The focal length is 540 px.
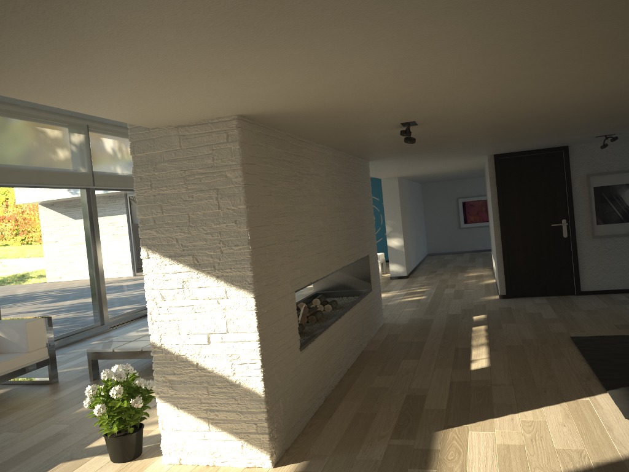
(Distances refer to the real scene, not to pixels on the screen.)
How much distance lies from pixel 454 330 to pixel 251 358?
11.1ft

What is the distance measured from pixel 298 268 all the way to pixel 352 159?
7.30 feet

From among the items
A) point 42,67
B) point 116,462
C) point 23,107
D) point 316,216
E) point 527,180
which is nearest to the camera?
point 42,67

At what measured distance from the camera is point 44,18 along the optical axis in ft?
4.71

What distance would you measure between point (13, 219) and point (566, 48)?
6.31 m

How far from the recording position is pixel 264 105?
9.15ft

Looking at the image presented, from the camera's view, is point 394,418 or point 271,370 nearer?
point 271,370

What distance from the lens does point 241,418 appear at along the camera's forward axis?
304 cm

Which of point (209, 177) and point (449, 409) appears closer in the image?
point (209, 177)

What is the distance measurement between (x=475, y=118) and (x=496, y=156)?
360 centimetres

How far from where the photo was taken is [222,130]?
9.83 ft

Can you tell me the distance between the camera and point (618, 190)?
691 centimetres

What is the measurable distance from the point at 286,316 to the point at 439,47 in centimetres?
195

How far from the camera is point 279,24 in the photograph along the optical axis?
5.43 feet

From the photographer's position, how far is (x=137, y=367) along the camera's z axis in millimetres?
5560

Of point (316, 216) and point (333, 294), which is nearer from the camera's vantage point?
point (316, 216)

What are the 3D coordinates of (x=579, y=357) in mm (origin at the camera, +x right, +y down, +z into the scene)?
(2175, 1053, 4470)

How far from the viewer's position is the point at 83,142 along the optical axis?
7671mm

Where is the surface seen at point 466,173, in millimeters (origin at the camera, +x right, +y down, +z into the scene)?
(3246, -1182, 11631)

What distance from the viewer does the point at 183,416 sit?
3.15 metres

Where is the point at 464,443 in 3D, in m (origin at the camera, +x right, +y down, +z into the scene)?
(0.85, 1.22, 3.09)

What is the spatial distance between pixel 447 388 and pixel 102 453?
241 cm

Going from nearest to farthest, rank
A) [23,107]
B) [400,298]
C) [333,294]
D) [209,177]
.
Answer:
[209,177] < [333,294] < [23,107] < [400,298]
